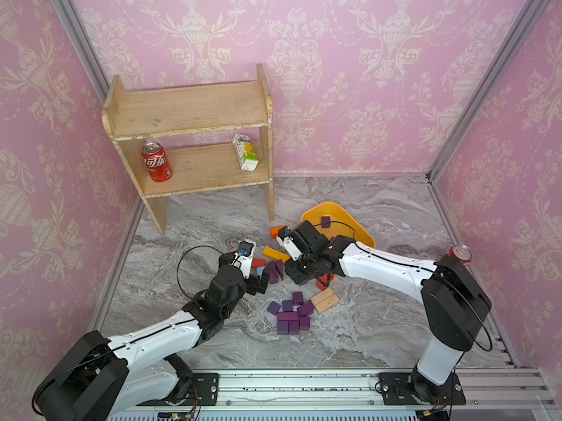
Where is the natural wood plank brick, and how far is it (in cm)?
(323, 301), 88.3 cm
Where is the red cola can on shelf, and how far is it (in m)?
(154, 157), 0.840 m
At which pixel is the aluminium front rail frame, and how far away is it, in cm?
(251, 404), 74.1 cm
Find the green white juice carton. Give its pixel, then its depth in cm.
(245, 151), 92.4 cm
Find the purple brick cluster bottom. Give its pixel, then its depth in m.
(293, 318), 0.856 m
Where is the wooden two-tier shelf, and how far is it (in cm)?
(196, 168), 95.9 cm
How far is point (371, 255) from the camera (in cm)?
58.4
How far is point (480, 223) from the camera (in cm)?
100.1
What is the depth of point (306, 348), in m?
0.819
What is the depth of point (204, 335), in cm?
61.9
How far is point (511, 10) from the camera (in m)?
0.791
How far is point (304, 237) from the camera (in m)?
0.702
